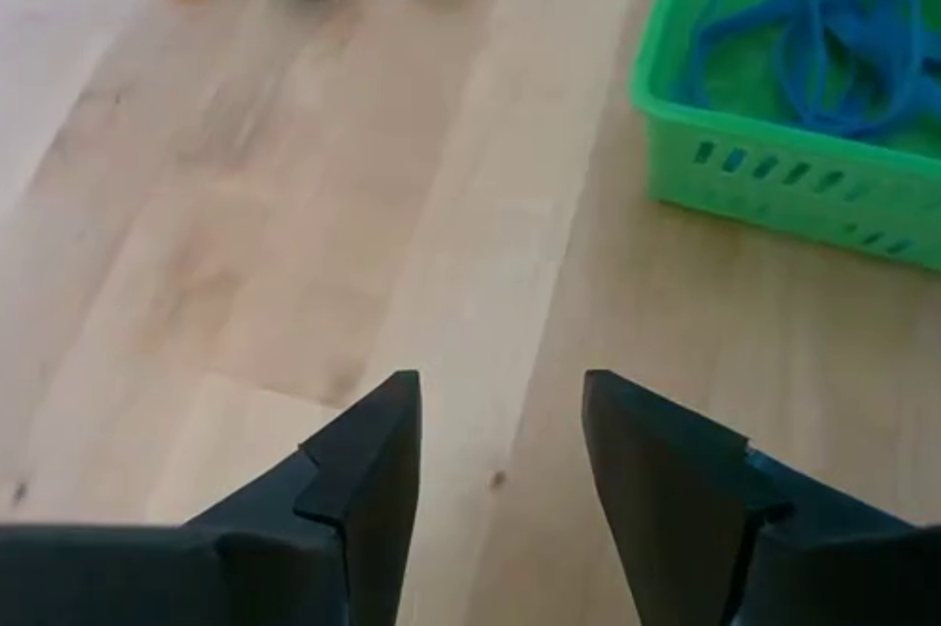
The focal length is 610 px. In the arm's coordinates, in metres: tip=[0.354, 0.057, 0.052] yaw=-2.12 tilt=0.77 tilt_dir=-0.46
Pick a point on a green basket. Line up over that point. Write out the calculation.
Green basket: pixel (883, 200)
Where the gripper would land: (503, 462)
Gap right in the image ≈ 0.088 m
Gap up in the image ≈ 0.049 m
Image right, in the arm's axes = (cos(yaw), sin(yaw)) = (cos(-2.12), sin(-2.12)) = (-0.522, -0.853)
Image up, in the arm's axes = (-sin(yaw), cos(yaw)) = (0.853, -0.522)
Move = gap right × image right + gap up × image up = 0.088 × (-0.522, -0.853) + 0.049 × (0.853, -0.522) = (-0.004, -0.101) m
New position = tip + move = (0.354, 0.057) + (-0.004, -0.101) = (0.350, -0.044) m
Length of the move = √((-0.004)² + (-0.101)²) = 0.101 m
Lined up to begin with (within 0.02 m)? 0.101 ≥ 0.02, so no
